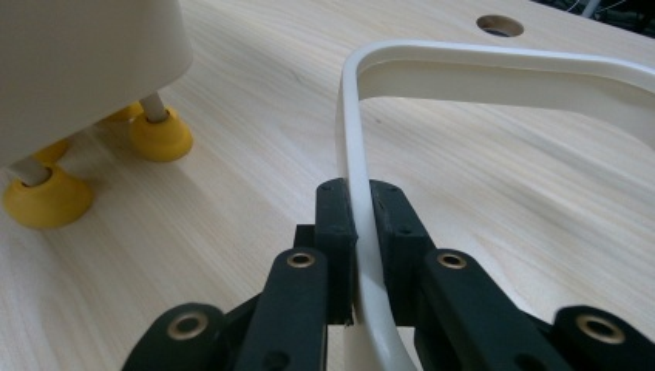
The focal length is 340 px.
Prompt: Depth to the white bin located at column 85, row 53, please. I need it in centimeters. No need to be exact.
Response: 14 cm

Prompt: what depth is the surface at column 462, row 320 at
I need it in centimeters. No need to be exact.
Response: 5 cm

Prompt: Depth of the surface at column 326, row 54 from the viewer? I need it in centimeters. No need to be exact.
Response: 32 cm

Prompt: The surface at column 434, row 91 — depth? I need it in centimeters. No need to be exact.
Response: 19 cm

